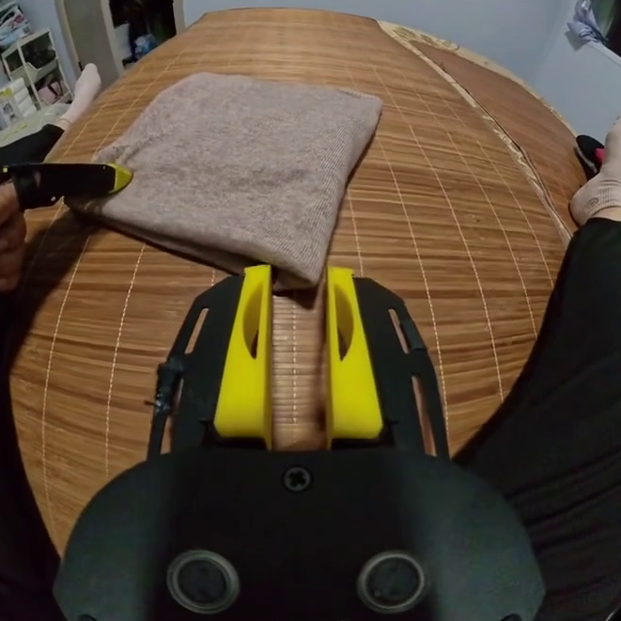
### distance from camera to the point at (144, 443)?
204 mm

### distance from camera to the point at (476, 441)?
234 mm

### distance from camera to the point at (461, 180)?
384 mm

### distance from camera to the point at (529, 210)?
379 mm

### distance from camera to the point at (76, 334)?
230 mm

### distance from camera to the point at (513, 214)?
368 mm

